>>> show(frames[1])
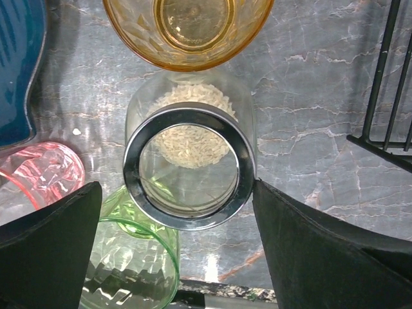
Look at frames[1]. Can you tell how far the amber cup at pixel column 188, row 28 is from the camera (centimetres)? 21.5
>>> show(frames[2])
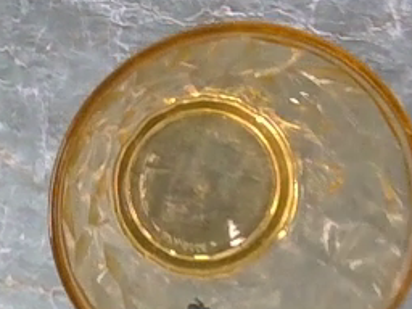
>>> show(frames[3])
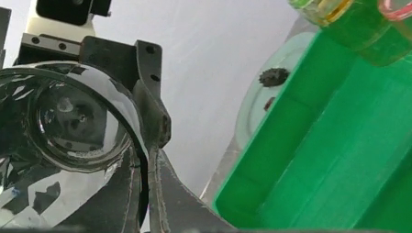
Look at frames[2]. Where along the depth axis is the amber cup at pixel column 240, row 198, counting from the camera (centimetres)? 24.8
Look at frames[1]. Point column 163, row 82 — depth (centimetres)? 22.9
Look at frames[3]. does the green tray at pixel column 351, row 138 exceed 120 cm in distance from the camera No.
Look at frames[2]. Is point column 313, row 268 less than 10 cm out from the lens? No.
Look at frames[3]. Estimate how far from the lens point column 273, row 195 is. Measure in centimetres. 55.0
